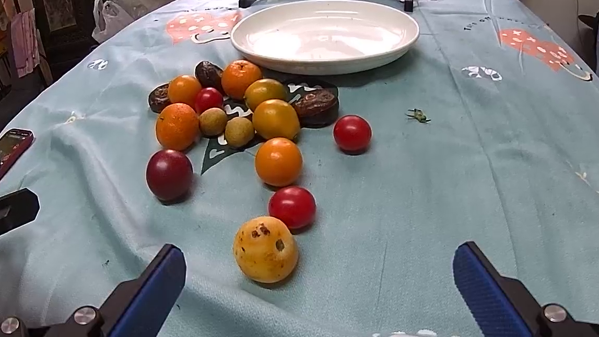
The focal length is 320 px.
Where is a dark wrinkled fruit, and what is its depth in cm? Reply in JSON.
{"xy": [318, 109], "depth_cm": 28.8}
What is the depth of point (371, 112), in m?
0.307
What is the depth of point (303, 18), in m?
0.496
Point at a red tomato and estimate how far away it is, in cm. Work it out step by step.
Location: (292, 206)
Opposite edges: (274, 193), (313, 219)
Apparent size = √((313 − 274)² + (219 − 193)²) = 47 px
True size ≈ 3.0 cm
Distance from the camera = focal length × true size ÷ apparent size = 320 × 3.0 ÷ 47 = 20.4 cm
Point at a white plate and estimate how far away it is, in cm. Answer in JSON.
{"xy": [309, 36], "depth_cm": 44.9}
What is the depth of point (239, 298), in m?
0.148
